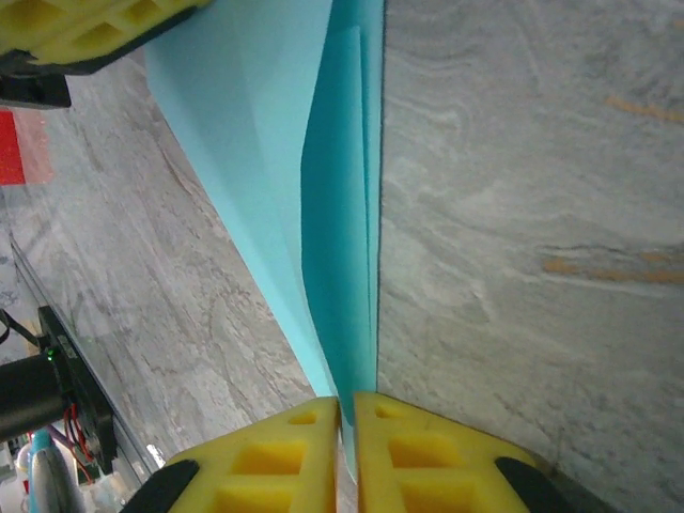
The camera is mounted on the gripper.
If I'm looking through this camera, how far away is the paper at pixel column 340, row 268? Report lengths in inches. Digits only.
3.5
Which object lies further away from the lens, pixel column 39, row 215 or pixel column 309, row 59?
pixel column 39, row 215
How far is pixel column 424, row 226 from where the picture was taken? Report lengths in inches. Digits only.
2.9
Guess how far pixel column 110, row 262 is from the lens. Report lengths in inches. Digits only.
8.9
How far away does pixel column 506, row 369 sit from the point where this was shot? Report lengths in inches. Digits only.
2.7
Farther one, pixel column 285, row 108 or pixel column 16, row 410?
pixel column 16, row 410
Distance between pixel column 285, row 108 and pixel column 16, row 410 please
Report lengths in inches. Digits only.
15.0
